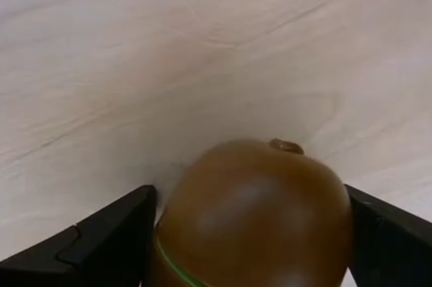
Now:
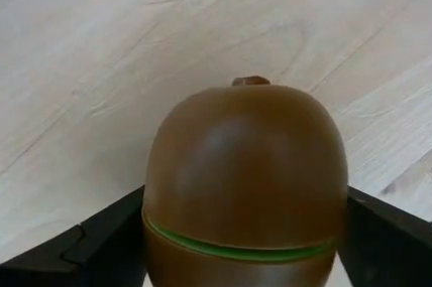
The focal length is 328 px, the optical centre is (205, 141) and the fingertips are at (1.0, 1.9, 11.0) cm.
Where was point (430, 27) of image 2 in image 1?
out of view
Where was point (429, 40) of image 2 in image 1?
out of view
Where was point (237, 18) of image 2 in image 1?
[283, 76]
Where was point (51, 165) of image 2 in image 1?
[68, 163]
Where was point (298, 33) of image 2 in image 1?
[331, 104]
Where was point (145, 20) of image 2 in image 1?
[200, 55]
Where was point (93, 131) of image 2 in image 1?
[118, 142]
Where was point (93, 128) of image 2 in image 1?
[119, 139]
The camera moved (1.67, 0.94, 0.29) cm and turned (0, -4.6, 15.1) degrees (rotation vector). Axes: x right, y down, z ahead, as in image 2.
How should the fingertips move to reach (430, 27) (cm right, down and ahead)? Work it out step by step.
Match in image 1: out of view, so can't triangulate
Depth ≈ 10.3 cm
Right of the camera = (x − centre x) × depth ÷ focal length = (430 − 205) × 10.3 ÷ 328 = 7.1 cm
Down from the camera = (y − centre y) × depth ÷ focal length = (27 − 141) × 10.3 ÷ 328 = -3.6 cm
Offset = (right, down, depth) − fingertips = (7.1, -3.6, 10.3) − (1.0, 1.9, 11.0) = (6.1, -5.5, -0.7) cm
If I closed now, would that point be between the fingertips? no
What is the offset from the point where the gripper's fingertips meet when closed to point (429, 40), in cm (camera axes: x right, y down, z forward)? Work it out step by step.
Match in image 1: out of view, so can't triangulate
Depth ≈ 10.4 cm
Right of the camera = (x − centre x) × depth ÷ focal length = (429 − 205) × 10.4 ÷ 328 = 7.1 cm
Down from the camera = (y − centre y) × depth ÷ focal length = (40 − 141) × 10.4 ÷ 328 = -3.2 cm
Offset = (right, down, depth) − fingertips = (7.1, -3.2, 10.4) − (1.0, 1.9, 11.0) = (6.1, -5.1, -0.6) cm
If I closed now, would that point be between the fingertips? no
